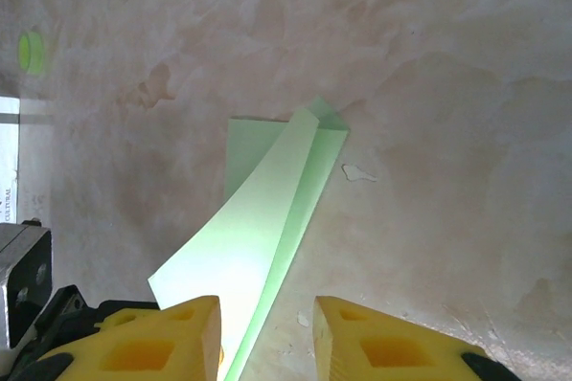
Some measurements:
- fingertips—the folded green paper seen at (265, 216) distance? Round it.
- I'd put it at 4 inches.
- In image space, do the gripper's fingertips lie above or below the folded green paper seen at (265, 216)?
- In the image, the gripper's fingertips are below the folded green paper seen at (265, 216).
